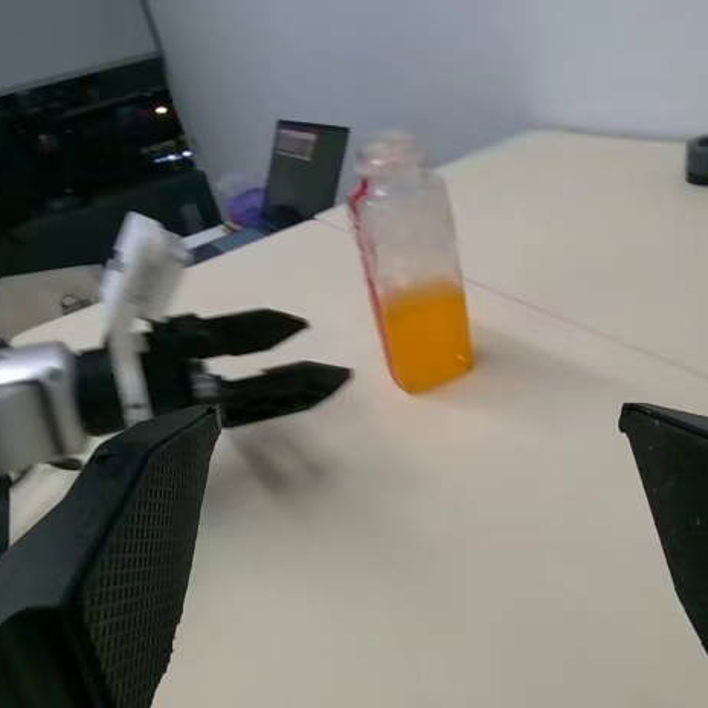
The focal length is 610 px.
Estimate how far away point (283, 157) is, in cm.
107.6
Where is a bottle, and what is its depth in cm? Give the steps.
Position in the image: (400, 202)
Opposite edges: (382, 135), (442, 383)
Span in pixels = sqrt((442 - 382)^2 + (383 - 135)^2) = 255 px
Physical span ≈ 15.7 cm
Depth = focal length * physical span / span in pixels = 610 * 15.7 / 255 = 37.6 cm
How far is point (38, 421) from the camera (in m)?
0.301
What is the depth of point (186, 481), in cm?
8.5
